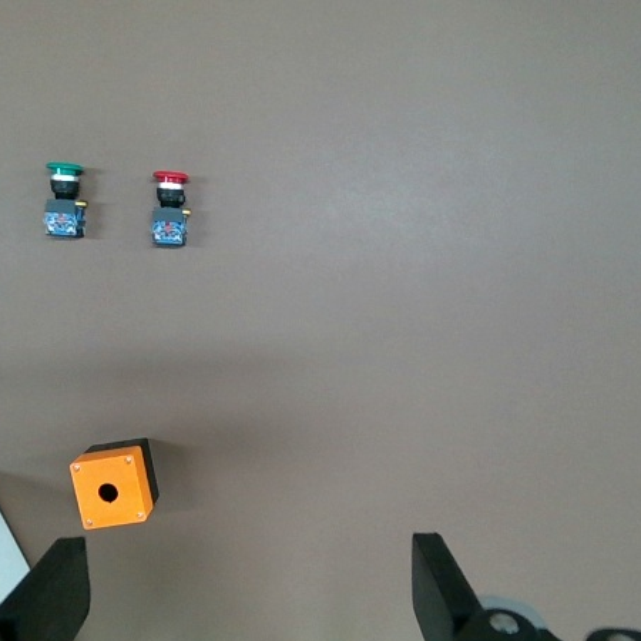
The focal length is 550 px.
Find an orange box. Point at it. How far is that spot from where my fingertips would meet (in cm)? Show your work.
Where the fingertips would meet: at (250, 544), depth ≈ 16.4 cm
Orange box: at (114, 480), depth ≈ 60.4 cm
Ahead = object depth − fingertip depth = 60.4 − 16.4 = 44.0 cm
Right of the fingertips ≈ -17.8 cm
Down from the fingertips ≈ 9.0 cm
Straight-line distance = √(ahead² + right² + down²) = √(44.0² + (-17.8)² + 9.0²) = 48.3 cm
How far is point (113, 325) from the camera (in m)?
0.644
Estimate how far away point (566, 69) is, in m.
0.593
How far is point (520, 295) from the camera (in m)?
0.629
